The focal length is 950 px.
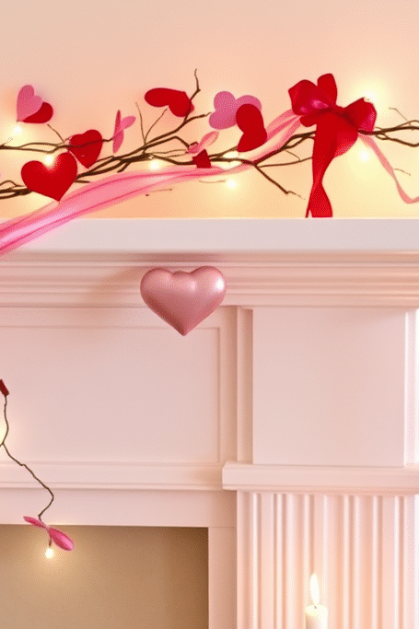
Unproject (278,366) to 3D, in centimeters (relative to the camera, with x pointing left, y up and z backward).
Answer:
(-7, -5, -93)

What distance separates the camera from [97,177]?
3.46ft

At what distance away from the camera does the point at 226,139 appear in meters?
1.06

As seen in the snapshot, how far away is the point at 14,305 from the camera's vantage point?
0.94 meters

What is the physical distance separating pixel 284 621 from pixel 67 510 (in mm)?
245

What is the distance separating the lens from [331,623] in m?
0.94

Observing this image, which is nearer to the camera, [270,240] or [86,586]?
[270,240]

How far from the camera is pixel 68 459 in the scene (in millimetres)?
953

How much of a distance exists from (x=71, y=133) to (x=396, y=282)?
410 mm

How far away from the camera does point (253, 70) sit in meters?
1.06

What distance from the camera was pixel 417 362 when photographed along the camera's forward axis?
0.94m

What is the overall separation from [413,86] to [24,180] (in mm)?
447

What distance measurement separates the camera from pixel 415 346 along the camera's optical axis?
37.1 inches

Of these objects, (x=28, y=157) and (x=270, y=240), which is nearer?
(x=270, y=240)

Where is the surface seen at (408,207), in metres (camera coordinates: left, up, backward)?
(-0.22, 0.12, -1.04)

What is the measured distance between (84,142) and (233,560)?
46 cm

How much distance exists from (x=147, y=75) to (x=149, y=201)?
0.47 ft

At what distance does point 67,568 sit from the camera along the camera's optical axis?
1.00 metres

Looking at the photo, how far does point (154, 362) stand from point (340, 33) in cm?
42

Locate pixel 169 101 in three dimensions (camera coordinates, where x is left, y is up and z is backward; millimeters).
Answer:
(43, 228, -1024)
